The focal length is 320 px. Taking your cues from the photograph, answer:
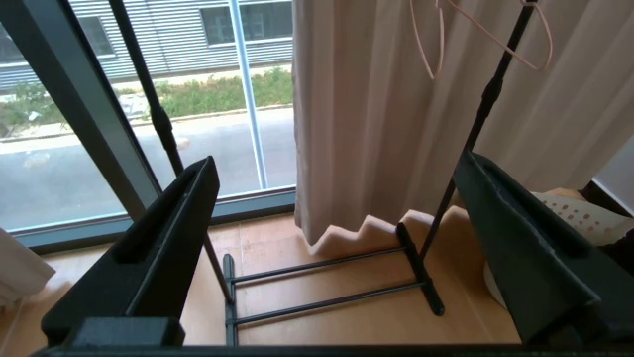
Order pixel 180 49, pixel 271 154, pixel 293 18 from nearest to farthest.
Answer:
1. pixel 293 18
2. pixel 180 49
3. pixel 271 154

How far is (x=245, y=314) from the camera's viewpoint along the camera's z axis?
121.7cm

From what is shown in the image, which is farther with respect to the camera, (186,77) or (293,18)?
(186,77)

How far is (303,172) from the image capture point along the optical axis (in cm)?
111.0

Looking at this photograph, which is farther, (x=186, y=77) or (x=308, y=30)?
(x=186, y=77)

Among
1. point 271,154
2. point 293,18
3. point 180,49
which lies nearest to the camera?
point 293,18

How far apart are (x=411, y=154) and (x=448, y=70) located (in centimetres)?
32.5

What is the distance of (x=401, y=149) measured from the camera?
3.834 ft

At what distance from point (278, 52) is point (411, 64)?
507 mm

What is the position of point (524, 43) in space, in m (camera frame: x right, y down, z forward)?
(0.604, -0.381, 0.915)

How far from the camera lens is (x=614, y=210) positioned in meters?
1.483

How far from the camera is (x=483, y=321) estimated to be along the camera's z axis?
3.853 ft

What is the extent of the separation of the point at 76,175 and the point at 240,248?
2.305ft

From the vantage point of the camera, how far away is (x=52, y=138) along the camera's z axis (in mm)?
1165

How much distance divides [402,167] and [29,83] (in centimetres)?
129.6

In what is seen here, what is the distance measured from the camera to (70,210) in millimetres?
1371

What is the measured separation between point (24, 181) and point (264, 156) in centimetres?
91.1

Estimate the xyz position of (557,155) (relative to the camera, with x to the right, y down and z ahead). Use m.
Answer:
(1.031, -0.094, 1.350)

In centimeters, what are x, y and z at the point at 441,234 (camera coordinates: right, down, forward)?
(58.4, 25.6, 146.0)

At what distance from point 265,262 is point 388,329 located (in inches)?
21.69

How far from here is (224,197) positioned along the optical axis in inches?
60.50

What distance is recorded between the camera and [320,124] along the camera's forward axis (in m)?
0.995
